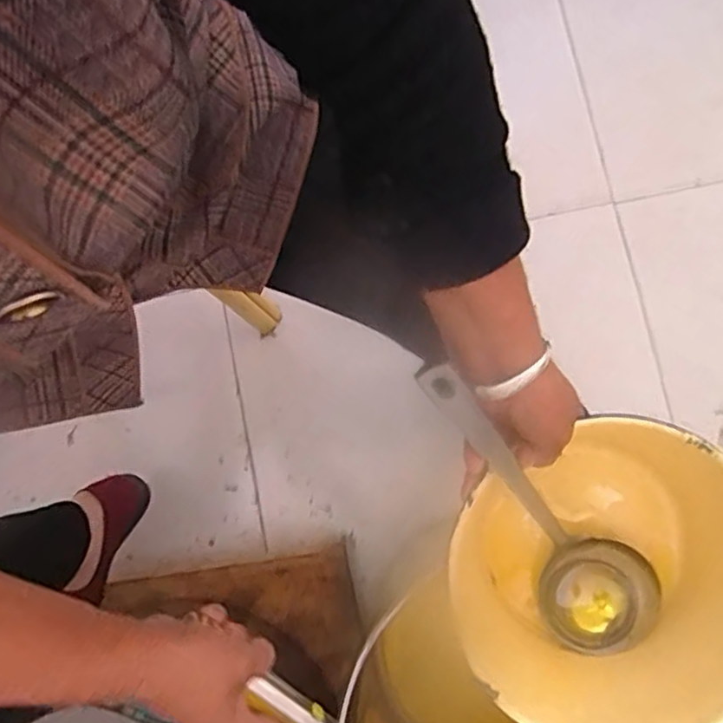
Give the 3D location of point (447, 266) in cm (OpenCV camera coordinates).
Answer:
(5.8, -6.4, 44.4)

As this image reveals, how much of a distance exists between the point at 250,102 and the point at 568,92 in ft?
2.425

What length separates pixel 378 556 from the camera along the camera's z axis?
3.137 ft

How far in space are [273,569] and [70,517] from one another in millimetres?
258

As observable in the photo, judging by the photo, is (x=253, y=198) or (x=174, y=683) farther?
(x=253, y=198)

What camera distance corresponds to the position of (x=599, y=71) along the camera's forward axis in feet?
3.269

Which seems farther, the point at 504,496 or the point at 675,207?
the point at 675,207

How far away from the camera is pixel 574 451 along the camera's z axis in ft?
1.816

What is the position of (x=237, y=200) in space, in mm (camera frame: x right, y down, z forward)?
(-80, -104, 433)

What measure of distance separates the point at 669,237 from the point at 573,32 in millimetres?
352

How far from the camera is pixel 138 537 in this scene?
3.238 ft

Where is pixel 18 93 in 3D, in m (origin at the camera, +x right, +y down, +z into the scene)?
(-0.101, -0.079, 0.198)

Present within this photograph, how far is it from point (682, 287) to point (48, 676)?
3.005 feet

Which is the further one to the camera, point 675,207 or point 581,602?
point 675,207

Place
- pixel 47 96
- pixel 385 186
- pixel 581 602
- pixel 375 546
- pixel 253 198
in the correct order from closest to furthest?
pixel 47 96
pixel 385 186
pixel 253 198
pixel 581 602
pixel 375 546

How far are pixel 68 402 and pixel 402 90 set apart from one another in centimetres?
32.5

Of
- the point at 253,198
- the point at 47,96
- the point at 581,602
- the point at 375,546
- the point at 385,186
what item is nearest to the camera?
the point at 47,96

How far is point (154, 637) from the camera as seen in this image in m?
0.382

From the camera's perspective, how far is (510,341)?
0.377 m

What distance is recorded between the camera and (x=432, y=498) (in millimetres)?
955

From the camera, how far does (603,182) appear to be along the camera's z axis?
0.977 m

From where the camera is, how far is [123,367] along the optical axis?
1.538ft

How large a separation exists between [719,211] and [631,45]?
0.289 meters
